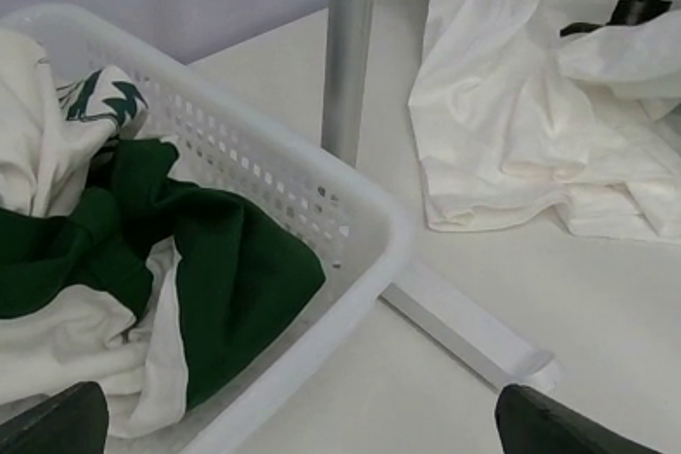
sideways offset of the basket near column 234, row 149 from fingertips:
Left 51mm
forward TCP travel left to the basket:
275mm
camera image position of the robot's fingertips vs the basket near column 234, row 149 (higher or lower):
Lower
